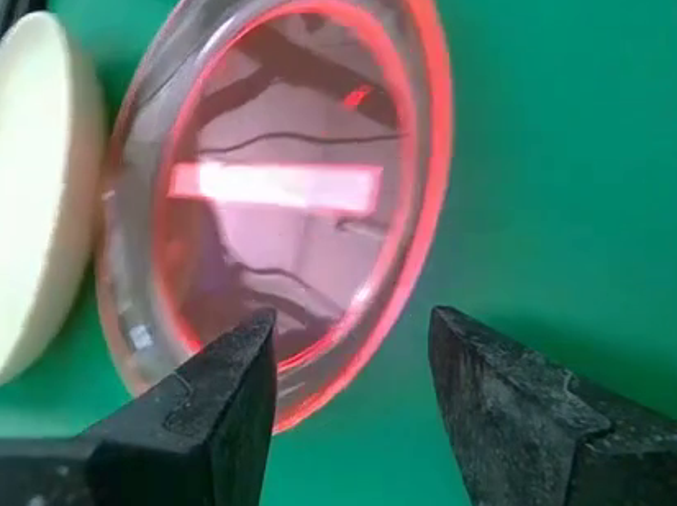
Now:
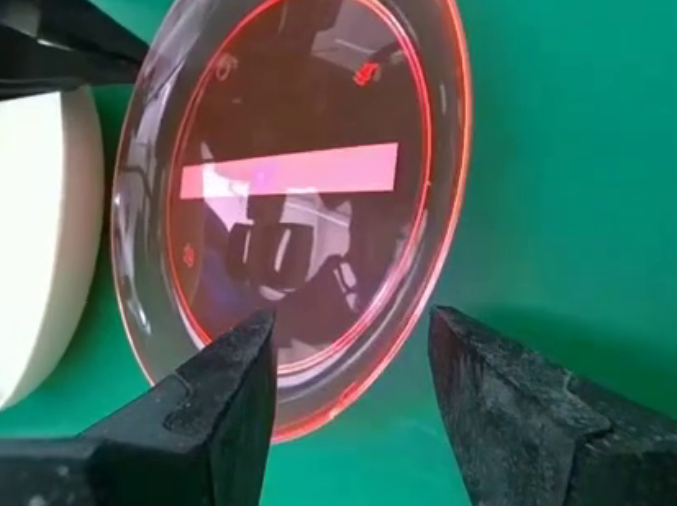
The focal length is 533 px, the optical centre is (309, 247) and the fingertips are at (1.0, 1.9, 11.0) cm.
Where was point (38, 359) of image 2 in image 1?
[26, 343]
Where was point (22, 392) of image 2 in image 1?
[9, 374]
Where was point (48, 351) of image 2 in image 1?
[36, 336]
